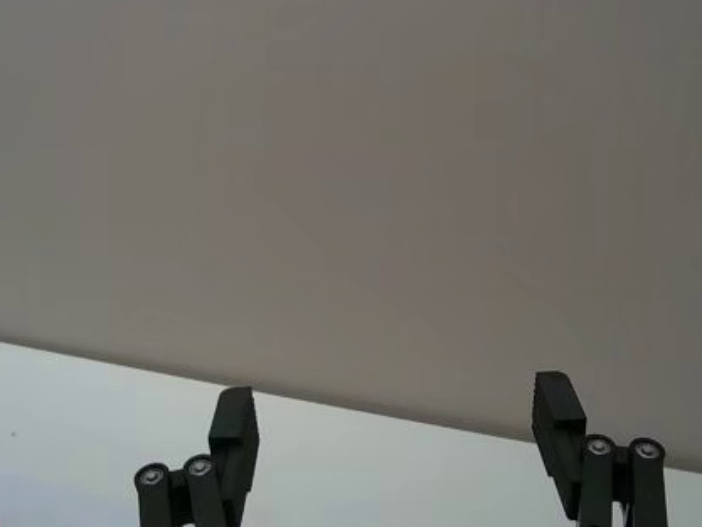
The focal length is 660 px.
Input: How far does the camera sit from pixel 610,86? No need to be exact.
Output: ~13 inches.
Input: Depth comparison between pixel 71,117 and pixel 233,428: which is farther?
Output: Pixel 71,117.
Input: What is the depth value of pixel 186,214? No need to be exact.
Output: ~18 inches.
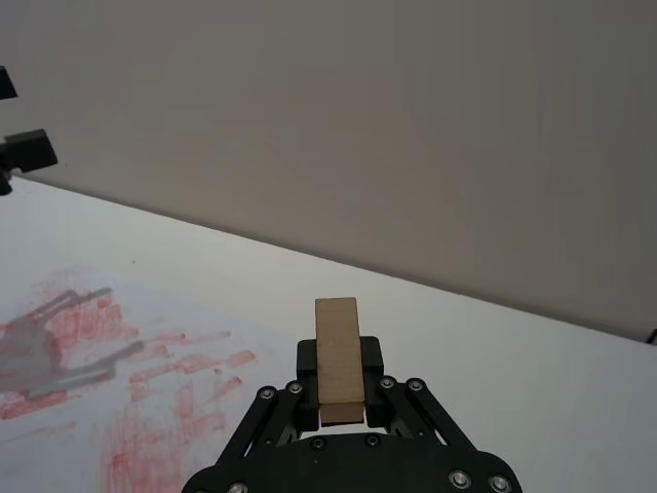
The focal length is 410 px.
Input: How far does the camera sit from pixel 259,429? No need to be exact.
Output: ~5 inches.
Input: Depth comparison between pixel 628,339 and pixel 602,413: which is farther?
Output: Pixel 628,339.
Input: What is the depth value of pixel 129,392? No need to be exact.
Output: ~12 inches.
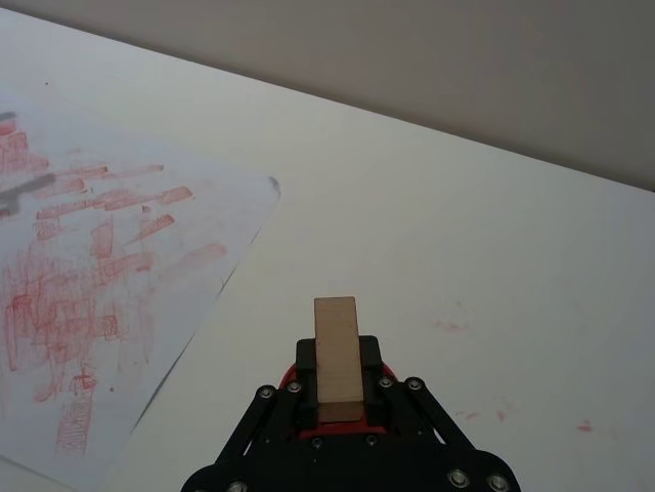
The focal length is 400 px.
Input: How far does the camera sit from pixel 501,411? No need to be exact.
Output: ~8 inches.
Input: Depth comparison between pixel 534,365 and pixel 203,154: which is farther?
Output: Pixel 203,154.
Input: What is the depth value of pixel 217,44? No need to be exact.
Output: ~15 inches.
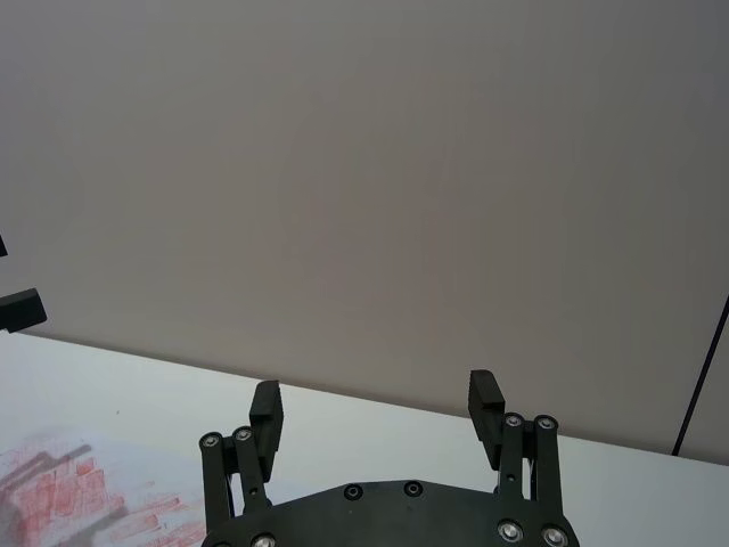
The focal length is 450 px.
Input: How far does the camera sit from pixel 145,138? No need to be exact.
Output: ~16 inches.
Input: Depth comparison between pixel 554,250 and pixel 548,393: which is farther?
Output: Pixel 548,393.
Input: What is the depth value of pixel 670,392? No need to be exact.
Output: ~15 inches.
